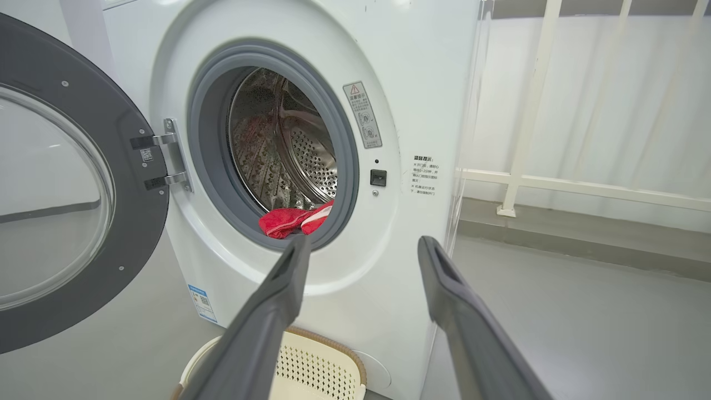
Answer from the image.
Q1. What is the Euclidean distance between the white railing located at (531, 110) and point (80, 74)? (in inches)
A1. 44.1

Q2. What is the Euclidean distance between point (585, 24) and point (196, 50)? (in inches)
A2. 43.9

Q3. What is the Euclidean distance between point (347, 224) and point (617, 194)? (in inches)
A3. 41.5

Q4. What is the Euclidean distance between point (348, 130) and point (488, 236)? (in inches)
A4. 35.2

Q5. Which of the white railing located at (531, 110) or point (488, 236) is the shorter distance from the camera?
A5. white railing located at (531, 110)

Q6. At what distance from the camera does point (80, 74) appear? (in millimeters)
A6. 362

